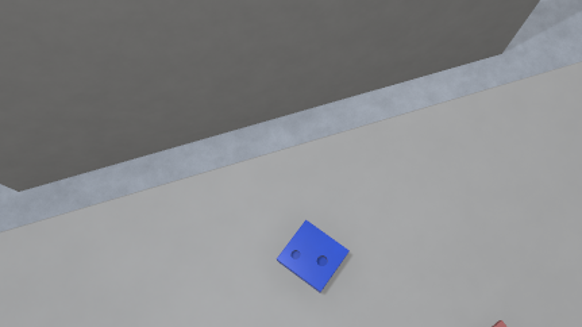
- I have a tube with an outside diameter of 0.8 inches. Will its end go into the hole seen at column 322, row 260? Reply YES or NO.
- NO
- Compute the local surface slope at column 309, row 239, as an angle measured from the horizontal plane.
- ~0 degrees
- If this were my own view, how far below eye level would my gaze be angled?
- ~70 degrees
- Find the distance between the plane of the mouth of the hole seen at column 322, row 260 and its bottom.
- ~0.5 inches
